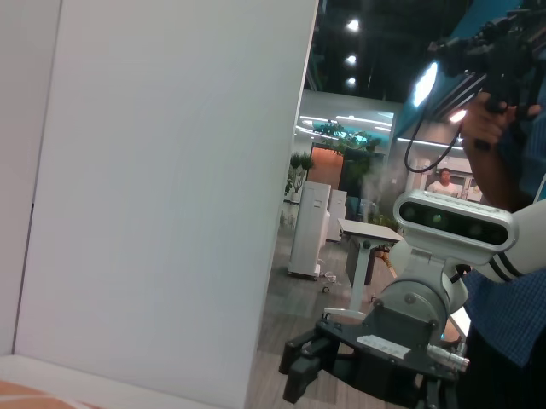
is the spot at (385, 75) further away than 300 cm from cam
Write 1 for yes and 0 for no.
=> 1
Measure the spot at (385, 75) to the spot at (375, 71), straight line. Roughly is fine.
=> 11 cm
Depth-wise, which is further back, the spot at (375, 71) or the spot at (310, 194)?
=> the spot at (375, 71)
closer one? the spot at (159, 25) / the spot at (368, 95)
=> the spot at (159, 25)
